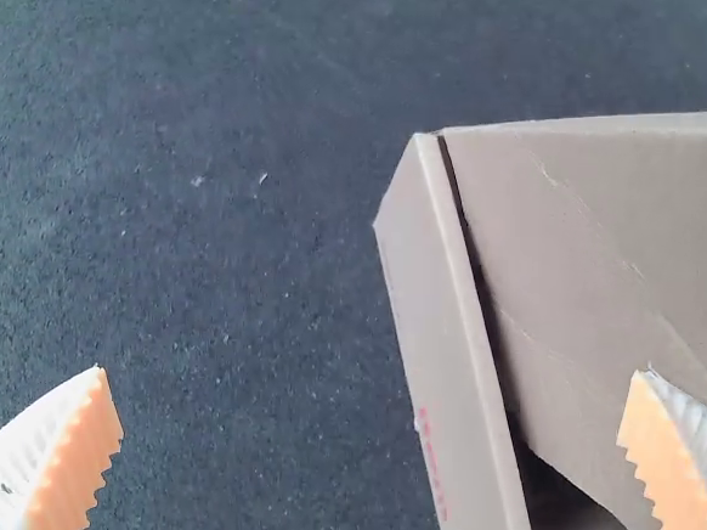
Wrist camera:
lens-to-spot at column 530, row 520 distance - 16.2 cm.
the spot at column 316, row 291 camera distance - 25.2 cm.
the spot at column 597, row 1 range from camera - 30.9 cm.
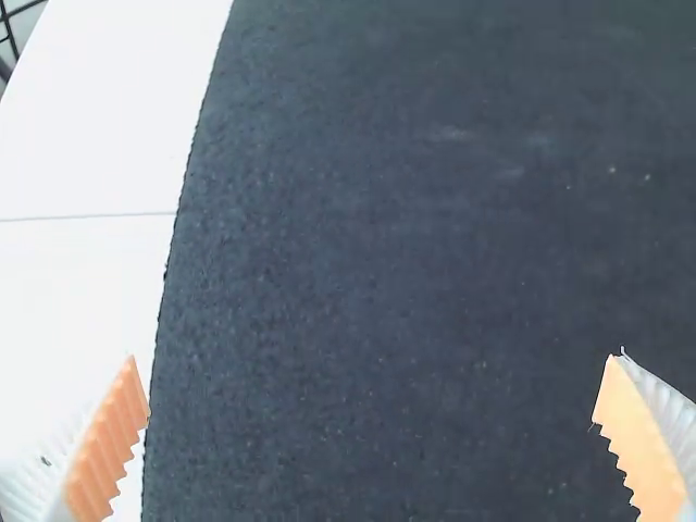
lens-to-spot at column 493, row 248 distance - 35.5 cm.
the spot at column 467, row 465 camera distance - 31.4 cm.
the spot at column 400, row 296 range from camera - 35.1 cm.
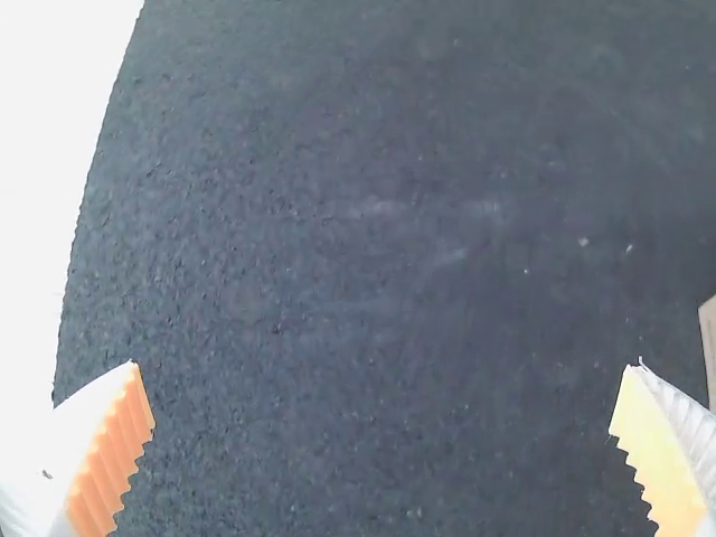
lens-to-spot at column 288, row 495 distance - 27.1 cm.
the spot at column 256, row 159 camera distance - 33.5 cm.
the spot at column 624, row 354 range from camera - 28.7 cm.
